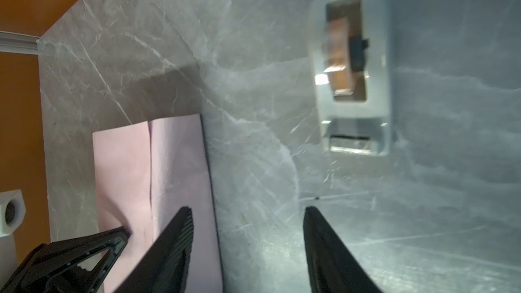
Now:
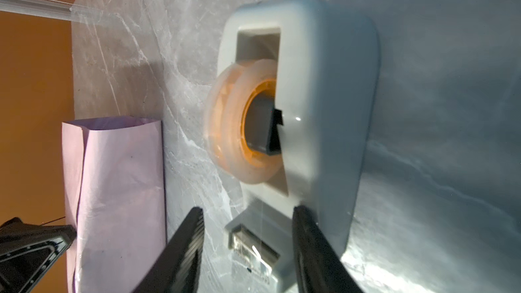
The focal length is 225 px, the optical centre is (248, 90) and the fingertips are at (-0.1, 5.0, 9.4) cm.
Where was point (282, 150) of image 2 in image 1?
[367, 66]
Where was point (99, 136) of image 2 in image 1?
[165, 122]
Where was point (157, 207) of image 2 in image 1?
[207, 191]
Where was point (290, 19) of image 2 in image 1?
out of view
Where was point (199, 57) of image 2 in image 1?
[243, 49]
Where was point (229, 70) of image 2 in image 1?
[329, 25]
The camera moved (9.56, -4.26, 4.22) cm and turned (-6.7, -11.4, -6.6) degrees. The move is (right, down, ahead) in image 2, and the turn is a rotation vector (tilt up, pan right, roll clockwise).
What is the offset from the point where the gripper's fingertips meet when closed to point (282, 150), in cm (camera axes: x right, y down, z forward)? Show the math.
Match in image 1: (367, 66)
Lens distortion: small
Corrected for the turn = (367, 66) rotated by (6.7, 11.4, 6.6) degrees = (439, 53)
Parallax in x = 439 - 282 = 157 px
Pixels from centre = 439 - 248 = 191 px
Depth = (focal length · move right - pixels from centre · move ahead) / parallax = (225 · 9.56 - 191 · 4.22) / 157 = (2151 - 806.02) / 157 = 1344.98 / 157 = 8.6 cm
Right of the camera = (x - centre x) · depth / focal length = (282 - 248) · 8.6 / 225 = 1.3 cm
Down from the camera = (y - centre y) · depth / focal length = (150 - 90) · 8.6 / 225 = 2.3 cm
Offset = (right, down, depth) - fingertips = (1.3, 2.3, 8.6) - (-0.1, 5.0, 9.4) = (1.4, -2.7, -0.8) cm
Between the fingers? no
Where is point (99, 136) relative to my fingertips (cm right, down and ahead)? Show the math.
Match in image 1: (165, 122)
Lens distortion: small
Corrected for the turn = (165, 122) rotated by (6.7, 11.4, 6.6) degrees = (212, 88)
Parallax in x = 212 - 99 = 113 px
Pixels from centre = 212 - 248 = -36 px
Depth = (focal length · move right - pixels from centre · move ahead) / parallax = (225 · 9.56 - (-36) · 4.22) / 113 = (2151 - (-151.92)) / 113 = 2302.92 / 113 = 20.4 cm
Right of the camera ≈ -13.5 cm
Down from the camera ≈ 3.9 cm
Offset = (right, down, depth) - fingertips = (-13.5, 3.9, 20.4) - (-0.1, 5.0, 9.4) = (-13.4, -1.1, 11.0) cm
Between the fingers? no
